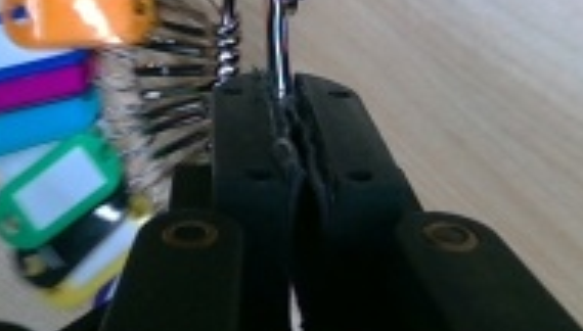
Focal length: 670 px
### Distance from camera to the surface at 547,4: does it exceed 10 cm?
Yes

### distance from camera to the surface at 191,265? (in cm) Round it.
~7 cm

### Determine whether the surface at 59,19 or the surface at 16,301 is closer to the camera.
The surface at 59,19

### The surface at 50,26 and the surface at 541,222: how much farther off is the second one? (in cm) Round it.
~4 cm

### Straight-line distance, the surface at 59,19 to the surface at 16,301? (in cm) Round it.
~10 cm

### Need depth of the surface at 145,142 from the camera. (in cm) Round it.
~20 cm

### I'd like to know the distance between the surface at 145,142 and the surface at 547,4. (in cm) Round it.
~13 cm

